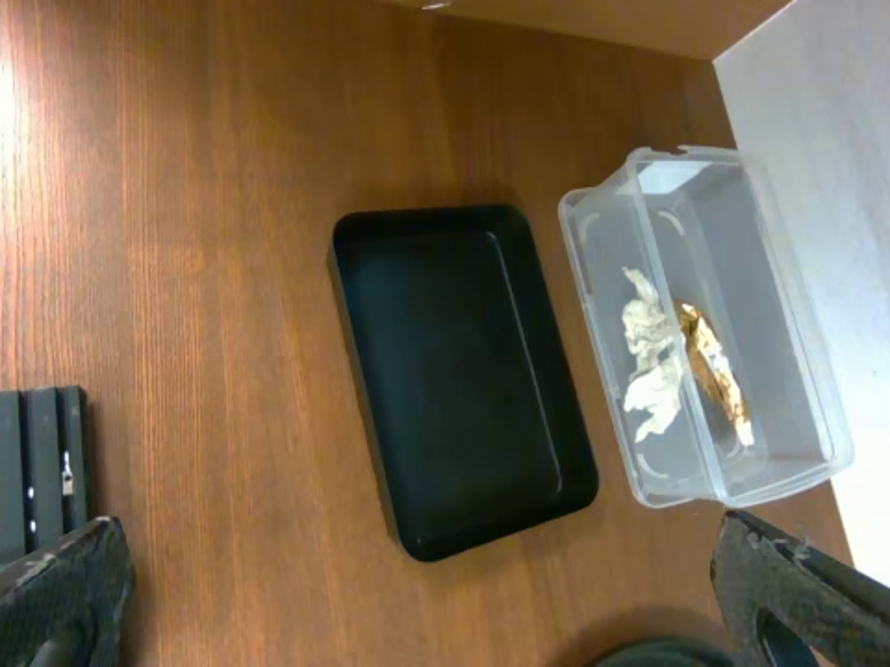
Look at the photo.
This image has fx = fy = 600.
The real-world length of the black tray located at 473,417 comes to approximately 28.2 centimeters.
